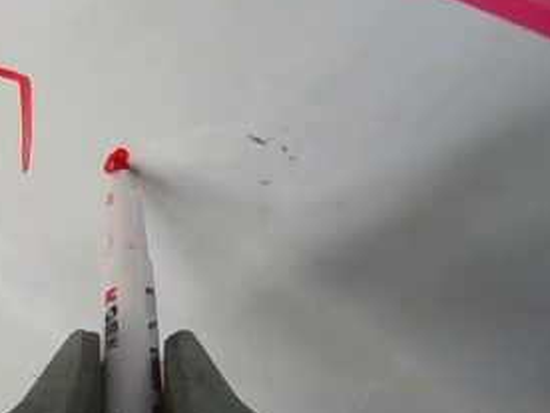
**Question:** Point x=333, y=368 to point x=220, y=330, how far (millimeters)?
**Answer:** 30 millimeters

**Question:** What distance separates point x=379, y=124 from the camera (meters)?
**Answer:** It's roughly 0.162 meters from the lens.

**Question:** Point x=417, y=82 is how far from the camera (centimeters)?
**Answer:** I'd say 15.3 centimeters.

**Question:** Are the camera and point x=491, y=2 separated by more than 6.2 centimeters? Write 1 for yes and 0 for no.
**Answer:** 1

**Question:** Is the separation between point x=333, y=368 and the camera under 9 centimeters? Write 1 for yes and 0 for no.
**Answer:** 0

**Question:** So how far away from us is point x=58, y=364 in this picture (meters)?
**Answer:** Point x=58, y=364 sits about 0.121 meters away.

